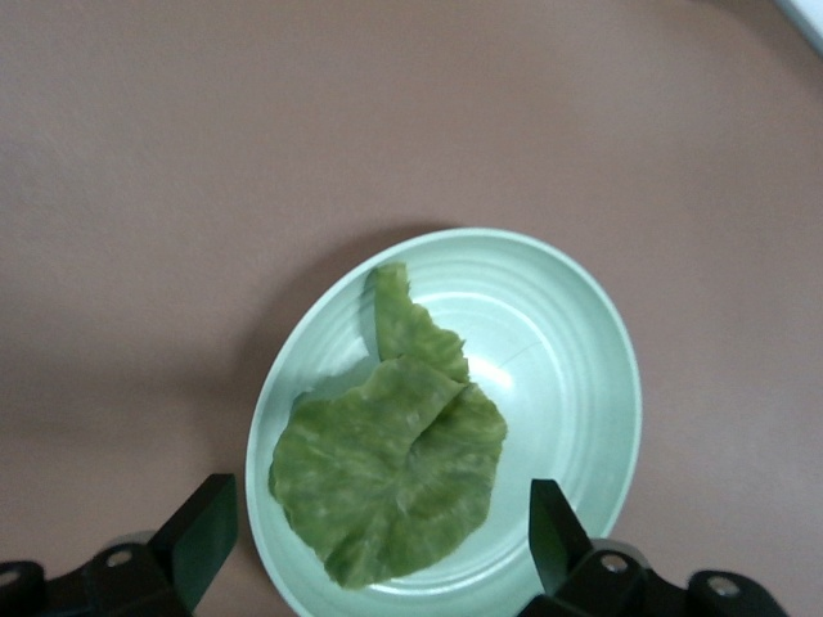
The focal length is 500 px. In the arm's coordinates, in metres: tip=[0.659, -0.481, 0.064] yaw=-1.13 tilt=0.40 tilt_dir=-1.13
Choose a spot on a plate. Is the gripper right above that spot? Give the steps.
Plate: pixel (549, 354)
Where the gripper would land: (343, 451)
Offset right in the image ≈ 0.111 m
Offset up in the image ≈ 0.032 m
Image right, in the arm's axes = (cos(yaw), sin(yaw)) = (cos(-1.13), sin(-1.13)) = (0.427, -0.904)
Image up, in the arm's axes = (-sin(yaw), cos(yaw)) = (0.904, 0.427)
Move = offset right × image right + offset up × image up = 0.111 × (0.427, -0.904) + 0.032 × (0.904, 0.427) = (0.076, -0.087) m
Goal = tip + move = (0.659, -0.481) + (0.076, -0.087) = (0.735, -0.568) m
Length of the move = √(0.076² + (-0.087)²) = 0.116 m
Lined up (within 0.02 m)? 0.116 ≥ 0.02, so no
